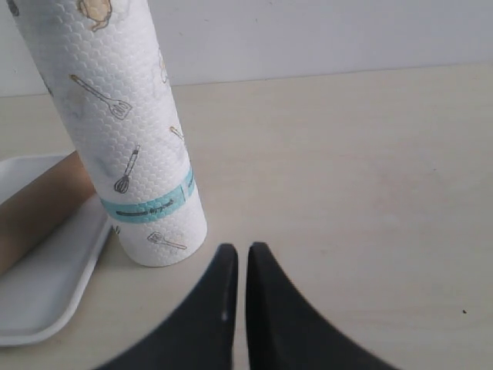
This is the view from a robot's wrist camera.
> Describe the move, relative to the hand, that would put the fingertips at the tray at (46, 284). (in inches) No need to be exact.
7 in left, 6 in down and 7 in forward
> Estimate how far the roll sits to the left or right of the gripper tips. (in inches) No need to be exact.
3 in left
> Estimate depth: the roll. (in inches) No need to be exact.
10 in
